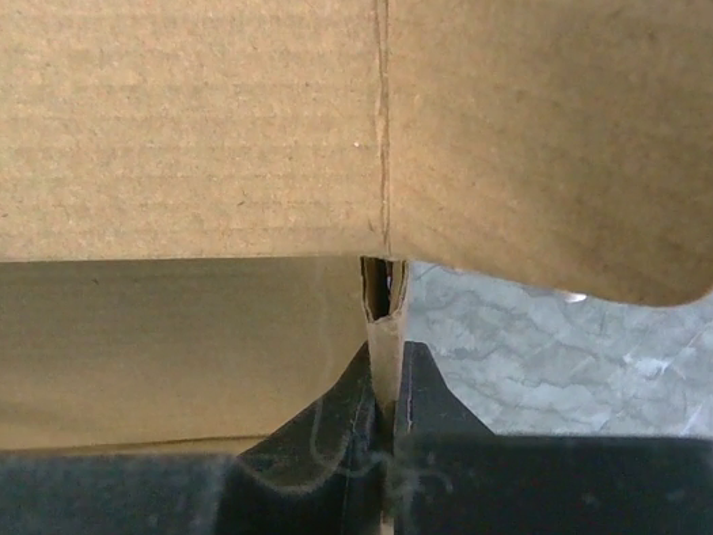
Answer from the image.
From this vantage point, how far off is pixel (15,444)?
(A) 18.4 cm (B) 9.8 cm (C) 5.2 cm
A

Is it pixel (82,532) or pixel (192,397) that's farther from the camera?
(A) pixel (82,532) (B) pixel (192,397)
B

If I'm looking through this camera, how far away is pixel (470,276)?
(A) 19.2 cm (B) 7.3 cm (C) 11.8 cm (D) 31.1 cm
A

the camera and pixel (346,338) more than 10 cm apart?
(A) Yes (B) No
A

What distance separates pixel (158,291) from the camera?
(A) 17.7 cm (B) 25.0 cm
A

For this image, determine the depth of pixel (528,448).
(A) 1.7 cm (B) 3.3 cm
B

